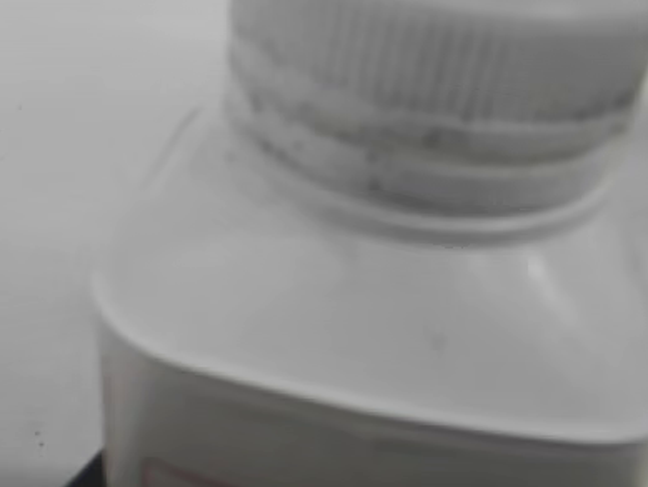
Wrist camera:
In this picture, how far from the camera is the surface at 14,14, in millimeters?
422 mm
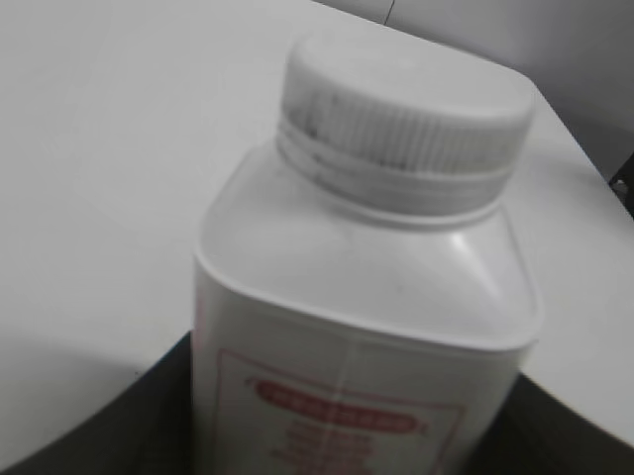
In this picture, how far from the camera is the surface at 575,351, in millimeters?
266 mm
